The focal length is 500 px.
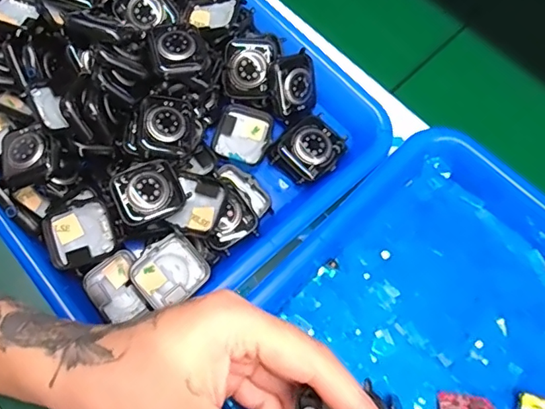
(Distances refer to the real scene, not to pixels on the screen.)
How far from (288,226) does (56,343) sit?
15.6 cm

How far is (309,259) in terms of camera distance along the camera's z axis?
323 mm

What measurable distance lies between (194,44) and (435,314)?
8.91 inches

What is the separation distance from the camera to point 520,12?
191.0cm

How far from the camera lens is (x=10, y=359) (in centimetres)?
21.8

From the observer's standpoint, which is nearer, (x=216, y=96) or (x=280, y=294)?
(x=280, y=294)

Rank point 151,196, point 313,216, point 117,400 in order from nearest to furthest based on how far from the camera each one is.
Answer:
point 117,400 < point 151,196 < point 313,216

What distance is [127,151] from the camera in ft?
1.018

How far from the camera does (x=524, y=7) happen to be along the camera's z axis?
1.896 m

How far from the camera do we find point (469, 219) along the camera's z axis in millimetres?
369

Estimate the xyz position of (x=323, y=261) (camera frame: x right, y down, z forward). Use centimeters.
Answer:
(2.9, 3.5, 33.7)

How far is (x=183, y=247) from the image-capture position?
1.032 feet

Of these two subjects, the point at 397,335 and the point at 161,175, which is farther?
the point at 397,335

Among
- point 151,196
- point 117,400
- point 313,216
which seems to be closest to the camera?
point 117,400

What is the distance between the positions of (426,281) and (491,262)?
4.5 cm

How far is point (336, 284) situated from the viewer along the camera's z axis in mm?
337

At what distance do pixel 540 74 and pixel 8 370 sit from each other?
2125 millimetres

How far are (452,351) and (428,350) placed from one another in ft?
0.045

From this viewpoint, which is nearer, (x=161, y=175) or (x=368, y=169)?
(x=161, y=175)

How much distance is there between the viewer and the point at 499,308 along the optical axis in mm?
352

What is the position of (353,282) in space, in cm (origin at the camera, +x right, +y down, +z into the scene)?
(4.7, 4.8, 34.0)

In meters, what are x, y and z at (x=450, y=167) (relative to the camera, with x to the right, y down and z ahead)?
(0.115, -0.027, 0.367)
